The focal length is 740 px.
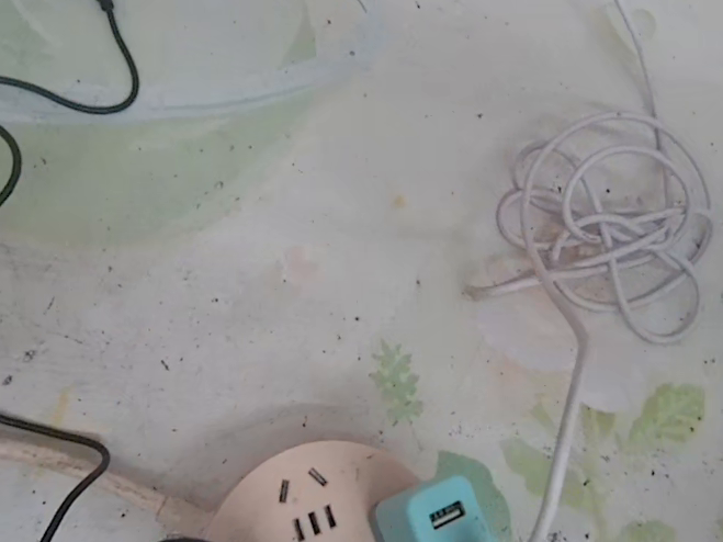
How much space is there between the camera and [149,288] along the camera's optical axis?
316 mm

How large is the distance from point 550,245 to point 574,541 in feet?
0.446

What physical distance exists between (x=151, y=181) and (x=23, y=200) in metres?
0.051

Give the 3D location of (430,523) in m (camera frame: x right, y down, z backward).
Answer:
(0.023, 0.078, -0.237)

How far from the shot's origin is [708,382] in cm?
37.1

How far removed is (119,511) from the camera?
0.283 m

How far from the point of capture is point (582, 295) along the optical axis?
37.0 cm

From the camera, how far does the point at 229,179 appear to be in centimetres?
34.3

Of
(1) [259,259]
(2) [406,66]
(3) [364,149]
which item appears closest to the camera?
(1) [259,259]

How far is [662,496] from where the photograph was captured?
1.121 ft

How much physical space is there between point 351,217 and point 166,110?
0.095m

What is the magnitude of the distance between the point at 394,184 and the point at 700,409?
188 mm

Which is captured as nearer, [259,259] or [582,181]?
[259,259]

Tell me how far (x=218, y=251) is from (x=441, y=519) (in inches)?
5.99

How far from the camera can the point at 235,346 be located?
317 mm

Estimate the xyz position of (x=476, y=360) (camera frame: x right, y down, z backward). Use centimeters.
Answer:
(5.4, 4.0, -34.2)

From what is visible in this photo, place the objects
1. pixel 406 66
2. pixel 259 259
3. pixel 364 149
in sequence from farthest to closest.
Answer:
pixel 406 66 > pixel 364 149 > pixel 259 259

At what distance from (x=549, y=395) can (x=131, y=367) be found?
188 millimetres

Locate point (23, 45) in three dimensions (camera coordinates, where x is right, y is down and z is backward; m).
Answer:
(-0.147, -0.092, -0.340)

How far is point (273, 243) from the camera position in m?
0.338

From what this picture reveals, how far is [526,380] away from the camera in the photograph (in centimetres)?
34.5
